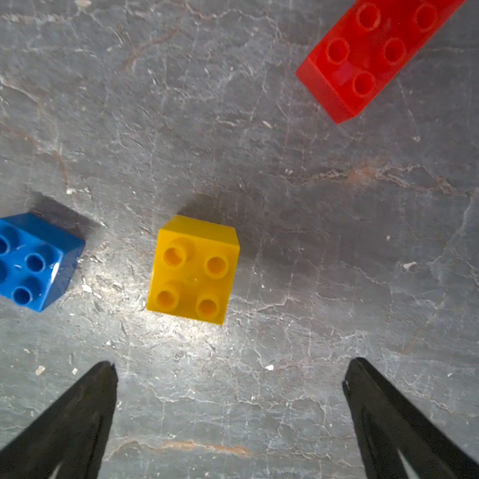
- how far to strafe and how far to raise or lower to aim at the blue square lego brick seen at [27, 268]
I need it in centimetres. Round it. Positive means right and down.
= (-9, -2)
- What's the distance to the yellow square brick seen at [197, 246] from the camera position, in centimetres? Round it.
= 11
- The yellow square brick seen at [197, 246] right of the gripper? True or false?
= False.
- What's the approach-axis offset to the blue square lego brick seen at [27, 268] from the fingertips, in centimetres? Round it.
= 4
